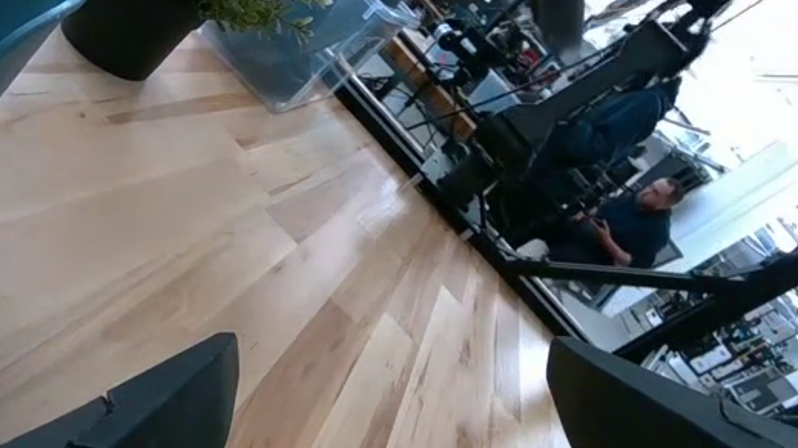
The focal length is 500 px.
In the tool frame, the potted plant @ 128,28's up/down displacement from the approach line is 10.2 cm up.
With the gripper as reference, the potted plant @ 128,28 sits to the left.
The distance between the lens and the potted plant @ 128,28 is 35.4 cm.
